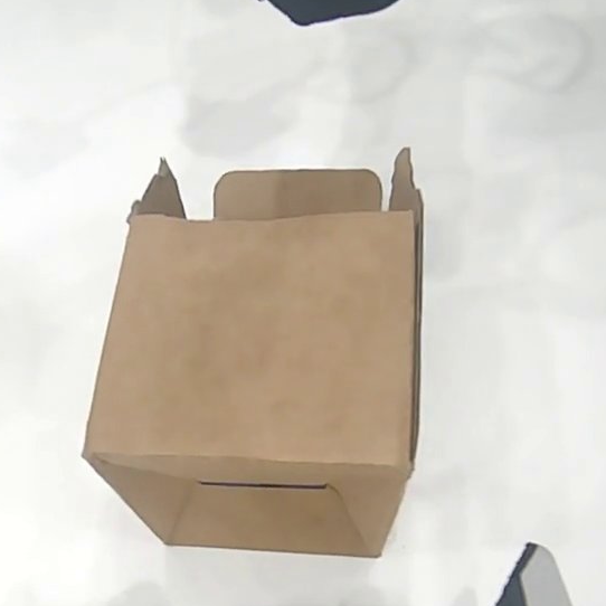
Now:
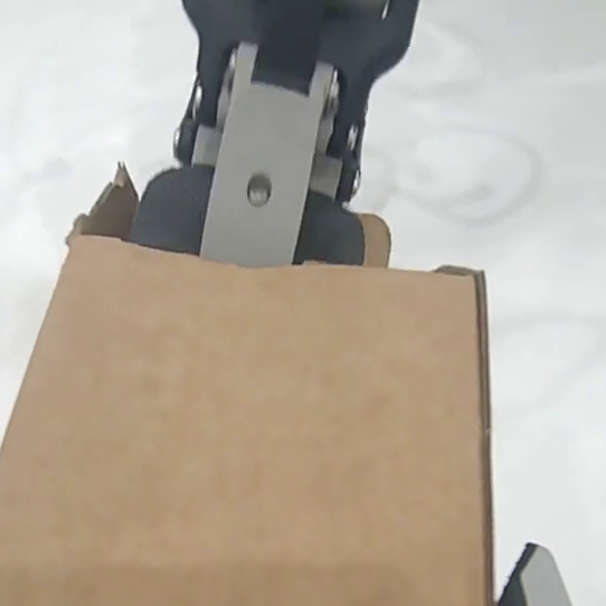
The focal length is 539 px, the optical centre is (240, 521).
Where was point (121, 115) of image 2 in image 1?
[190, 82]
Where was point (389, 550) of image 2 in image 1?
[315, 375]
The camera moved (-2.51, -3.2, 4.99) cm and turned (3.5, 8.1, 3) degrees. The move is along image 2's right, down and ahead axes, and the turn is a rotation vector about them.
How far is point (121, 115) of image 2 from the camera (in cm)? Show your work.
In image 1: (190, 82)
Lens distortion: too large to triangulate
Estimated depth ≈ 24.9 cm
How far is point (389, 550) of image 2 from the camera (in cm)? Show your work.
In image 1: (315, 375)
Lens distortion: small
Without the rotation = (315, 375) rotated by (-3.5, -8.1, -3) degrees = (231, 409)
Shift in x = 231 − 389 = -158 px
Pixels from centre = 231 − 240 = -9 px
Depth = (focal length × move right − pixels from centre × move ahead) ÷ shift = (539 × (-2.51) − (-9) × 4.99) ÷ (-158) = (-1352.89 − (-44.91)) ÷ (-158) = -1307.98 ÷ (-158) = 8.3 cm
